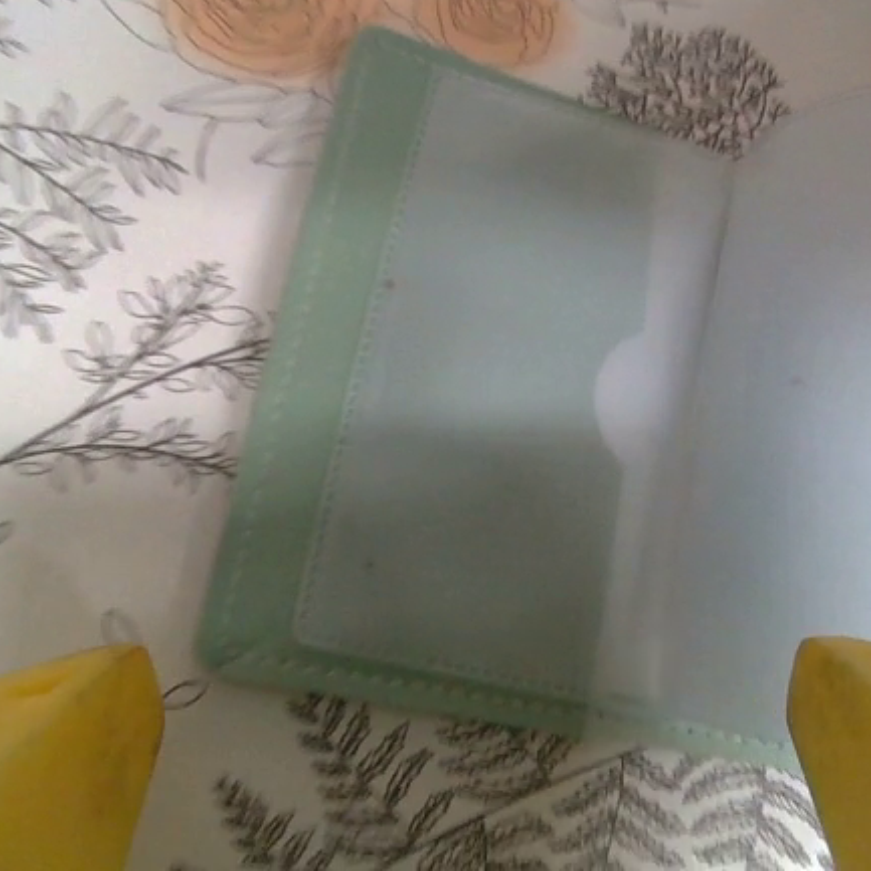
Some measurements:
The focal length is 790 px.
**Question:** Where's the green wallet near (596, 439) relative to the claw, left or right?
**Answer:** Right

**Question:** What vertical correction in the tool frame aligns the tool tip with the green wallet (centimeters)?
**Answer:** 0.7 centimeters up

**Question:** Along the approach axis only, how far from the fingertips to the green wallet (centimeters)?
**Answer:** About 4.5 centimeters

